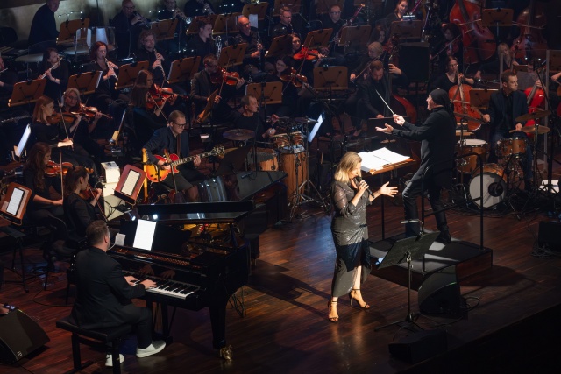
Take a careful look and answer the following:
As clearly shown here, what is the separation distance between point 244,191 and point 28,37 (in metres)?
13.2

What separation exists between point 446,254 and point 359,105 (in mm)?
7412

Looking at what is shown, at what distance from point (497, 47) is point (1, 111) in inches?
317

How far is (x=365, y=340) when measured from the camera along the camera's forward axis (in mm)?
11921

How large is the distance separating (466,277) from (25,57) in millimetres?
10579

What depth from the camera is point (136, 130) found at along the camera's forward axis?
19164 millimetres

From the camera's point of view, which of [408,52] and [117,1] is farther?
[117,1]

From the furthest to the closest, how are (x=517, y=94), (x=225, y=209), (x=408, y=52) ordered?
(x=408, y=52) → (x=517, y=94) → (x=225, y=209)

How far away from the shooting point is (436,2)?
25.8m

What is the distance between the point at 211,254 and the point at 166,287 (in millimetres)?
439

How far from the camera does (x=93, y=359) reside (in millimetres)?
11802

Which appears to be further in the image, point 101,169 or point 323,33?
point 323,33

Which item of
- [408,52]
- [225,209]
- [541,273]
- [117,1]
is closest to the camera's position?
[225,209]

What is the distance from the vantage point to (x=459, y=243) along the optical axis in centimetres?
1464

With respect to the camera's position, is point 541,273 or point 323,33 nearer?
point 541,273

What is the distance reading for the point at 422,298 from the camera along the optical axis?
41.5 feet

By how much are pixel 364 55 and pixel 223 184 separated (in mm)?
9498

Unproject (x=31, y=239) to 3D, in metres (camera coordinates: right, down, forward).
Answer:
(-2.81, 0.59, 16.72)

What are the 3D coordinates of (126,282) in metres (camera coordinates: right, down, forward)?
(-1.13, 0.70, 10.90)

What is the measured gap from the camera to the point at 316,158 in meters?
18.9

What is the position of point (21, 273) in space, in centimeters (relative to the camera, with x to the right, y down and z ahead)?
(-267, 89, 1523)

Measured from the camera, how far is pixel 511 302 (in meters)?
13.0

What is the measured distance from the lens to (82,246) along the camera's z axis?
1363cm
